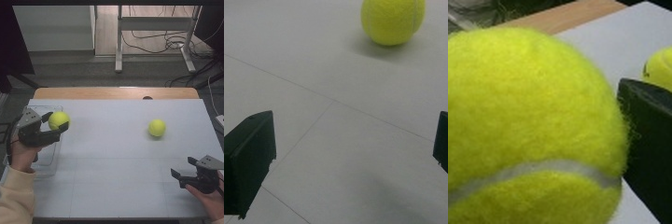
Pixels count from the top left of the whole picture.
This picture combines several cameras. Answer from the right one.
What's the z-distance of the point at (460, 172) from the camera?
about 0.077 metres
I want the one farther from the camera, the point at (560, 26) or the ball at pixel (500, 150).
the point at (560, 26)
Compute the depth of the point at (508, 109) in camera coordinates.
about 0.079 metres
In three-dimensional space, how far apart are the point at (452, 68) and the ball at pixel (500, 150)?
about 0.024 metres
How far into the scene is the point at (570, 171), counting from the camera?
about 0.083 metres
